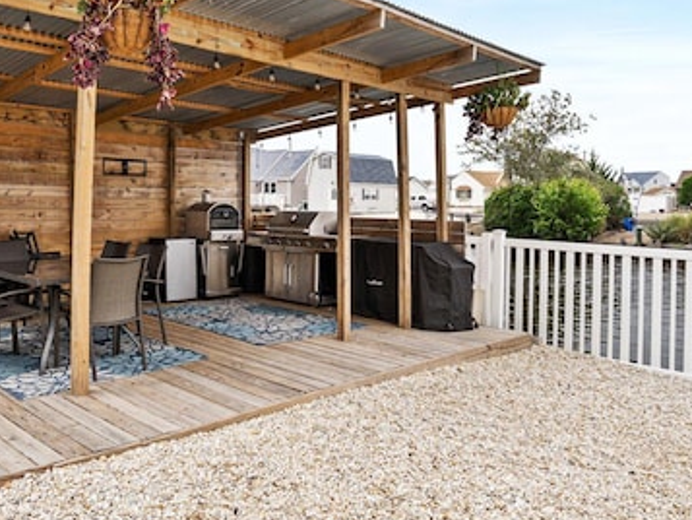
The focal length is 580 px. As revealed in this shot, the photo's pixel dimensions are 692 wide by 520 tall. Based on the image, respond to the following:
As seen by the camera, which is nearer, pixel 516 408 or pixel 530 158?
pixel 516 408

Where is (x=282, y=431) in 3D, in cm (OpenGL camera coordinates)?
(-37, -95, -329)

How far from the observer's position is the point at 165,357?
178 inches

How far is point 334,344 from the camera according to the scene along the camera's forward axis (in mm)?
5266

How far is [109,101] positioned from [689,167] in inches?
2254

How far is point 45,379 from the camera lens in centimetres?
386

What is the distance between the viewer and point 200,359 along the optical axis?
4.54 meters

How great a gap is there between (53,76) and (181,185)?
9.64ft

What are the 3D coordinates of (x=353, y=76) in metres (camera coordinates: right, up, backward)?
(0.06, 1.75, -5.52)

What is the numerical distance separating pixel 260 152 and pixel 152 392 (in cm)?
2884

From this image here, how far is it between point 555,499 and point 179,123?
7.17m

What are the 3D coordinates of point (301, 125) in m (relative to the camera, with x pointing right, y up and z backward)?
(-0.67, 1.96, -8.37)

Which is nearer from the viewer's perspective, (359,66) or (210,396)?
(210,396)

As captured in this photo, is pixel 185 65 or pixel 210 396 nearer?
pixel 210 396

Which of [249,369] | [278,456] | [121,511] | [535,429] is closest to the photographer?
[121,511]

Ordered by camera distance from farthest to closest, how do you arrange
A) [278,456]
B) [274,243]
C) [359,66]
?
[274,243]
[359,66]
[278,456]

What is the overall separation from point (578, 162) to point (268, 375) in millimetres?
24742

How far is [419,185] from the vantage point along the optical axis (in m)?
44.3

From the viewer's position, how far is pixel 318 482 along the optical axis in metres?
2.71

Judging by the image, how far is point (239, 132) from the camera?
29.6 feet

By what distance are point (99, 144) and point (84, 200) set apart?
448cm

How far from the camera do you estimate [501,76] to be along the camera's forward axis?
6185 mm

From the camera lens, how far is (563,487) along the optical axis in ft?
9.29
